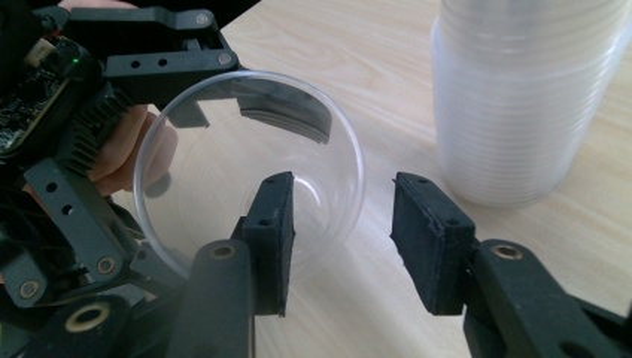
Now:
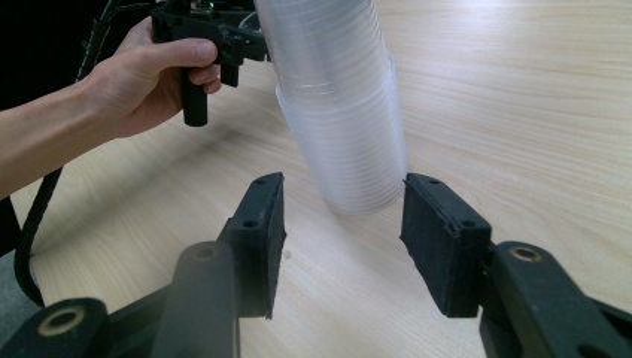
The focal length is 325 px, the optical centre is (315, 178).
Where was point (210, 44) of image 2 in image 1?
out of view
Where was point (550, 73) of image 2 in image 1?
out of view
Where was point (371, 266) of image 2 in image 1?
hidden
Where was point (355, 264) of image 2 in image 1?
hidden
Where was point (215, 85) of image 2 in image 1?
hidden
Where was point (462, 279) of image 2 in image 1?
on the gripper
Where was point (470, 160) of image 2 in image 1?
out of view
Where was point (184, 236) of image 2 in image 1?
hidden
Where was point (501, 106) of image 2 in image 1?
out of view
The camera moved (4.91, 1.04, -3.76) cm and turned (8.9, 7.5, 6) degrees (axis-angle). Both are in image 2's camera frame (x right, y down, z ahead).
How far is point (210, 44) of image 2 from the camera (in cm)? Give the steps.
Match in image 1: out of view, so can't triangulate
Estimated depth ≈ 26.0 cm
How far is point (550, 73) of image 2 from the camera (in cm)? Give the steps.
Match in image 1: out of view, so can't triangulate
Estimated depth ≈ 26.8 cm
